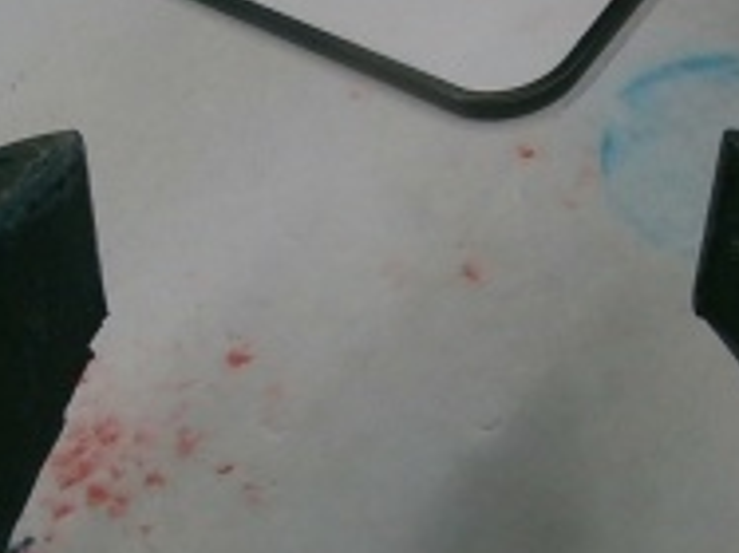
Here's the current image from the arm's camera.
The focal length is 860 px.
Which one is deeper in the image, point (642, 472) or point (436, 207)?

point (436, 207)

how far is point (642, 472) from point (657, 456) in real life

about 0.4 cm

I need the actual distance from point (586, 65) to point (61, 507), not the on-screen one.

about 13.2 cm

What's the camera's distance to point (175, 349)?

about 16.3 cm

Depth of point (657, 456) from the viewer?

about 13.5 cm

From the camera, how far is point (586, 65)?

about 17.6 cm

